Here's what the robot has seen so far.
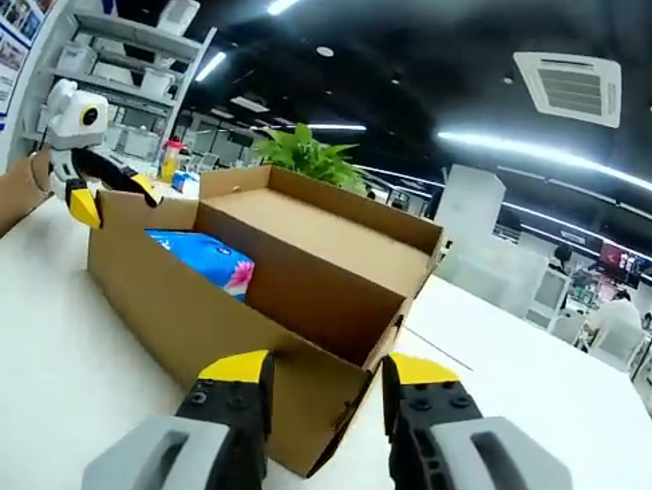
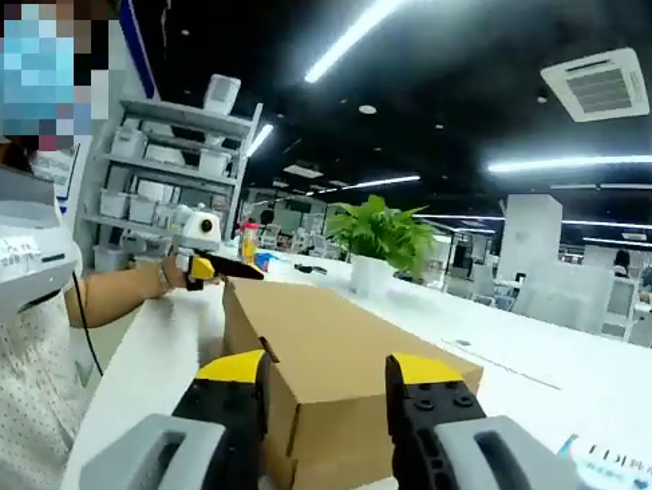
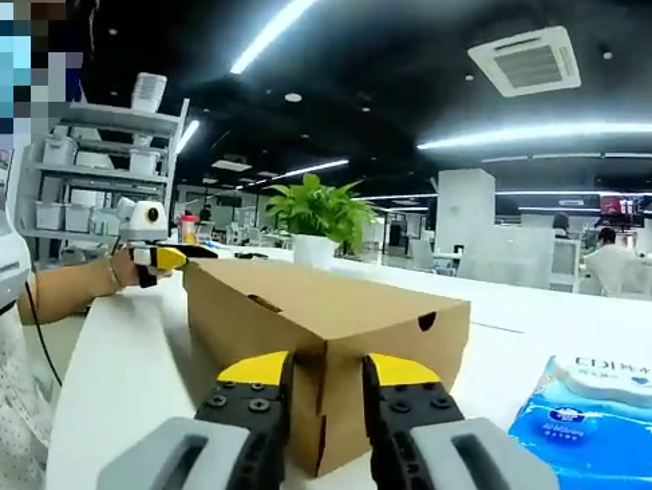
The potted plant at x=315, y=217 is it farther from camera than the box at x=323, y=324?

yes

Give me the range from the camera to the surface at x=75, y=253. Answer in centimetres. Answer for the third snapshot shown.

228.6 cm

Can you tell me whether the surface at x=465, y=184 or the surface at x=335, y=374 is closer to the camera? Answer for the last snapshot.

the surface at x=335, y=374

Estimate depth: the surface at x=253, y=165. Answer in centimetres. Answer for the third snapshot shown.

533.4 cm

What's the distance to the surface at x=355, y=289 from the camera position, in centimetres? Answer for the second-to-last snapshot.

96.0 cm

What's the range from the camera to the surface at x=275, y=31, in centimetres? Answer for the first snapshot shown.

264.5 cm

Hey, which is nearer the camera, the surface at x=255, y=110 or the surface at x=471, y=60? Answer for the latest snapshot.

the surface at x=471, y=60

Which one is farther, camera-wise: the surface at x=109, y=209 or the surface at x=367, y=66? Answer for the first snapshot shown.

the surface at x=367, y=66

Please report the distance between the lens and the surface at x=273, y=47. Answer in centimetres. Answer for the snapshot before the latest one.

233.5 cm

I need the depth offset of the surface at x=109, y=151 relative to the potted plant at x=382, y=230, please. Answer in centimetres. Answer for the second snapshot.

115.3 cm

